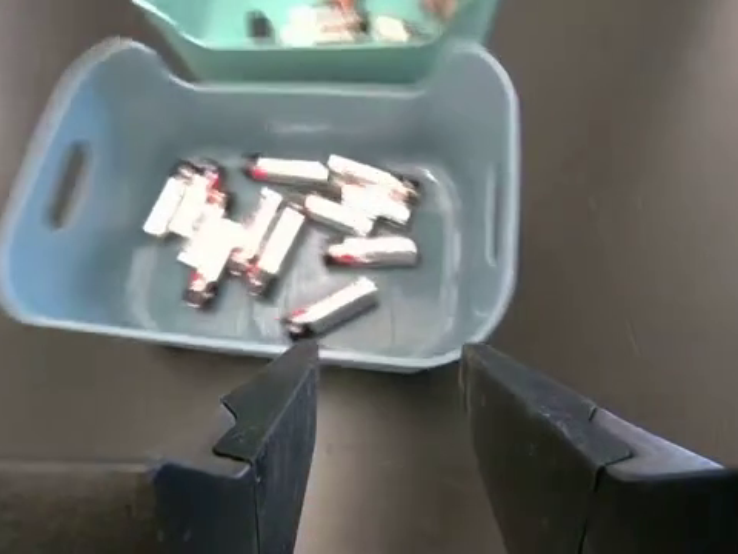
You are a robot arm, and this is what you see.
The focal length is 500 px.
**Question:** Okay, the spot at pixel [620, 39] versus the blue bin near [266, 202]: which one's closer to the camera?
(A) the spot at pixel [620, 39]
(B) the blue bin near [266, 202]
**Answer:** (B)

**Question:** Using depth, how far is the blue bin near [266, 202] from the spot at pixel [417, 456]?
(A) 3.1 inches
(B) 6.2 inches
(C) 1.6 inches
**Answer:** (B)

**Question:** Quick check: how far is the spot at pixel [152, 413] from the spot at pixel [388, 54]?
(A) 9.1 inches
(B) 16.8 inches
**Answer:** (A)

**Question:** What is the distance between the camera and the spot at pixel [152, 413]?
(A) 39.4 inches
(B) 20.0 inches
(C) 5.1 inches
(D) 10.1 inches
**Answer:** (D)

**Question:** Please tell me the depth of the spot at pixel [252, 313] as seen from the camera.
(A) 7.1 inches
(B) 10.7 inches
(C) 16.0 inches
**Answer:** (B)

**Question:** What's the depth of the spot at pixel [417, 456] in this frame?
(A) 5.0 inches
(B) 32.4 inches
(C) 9.4 inches
(D) 17.4 inches
**Answer:** (C)

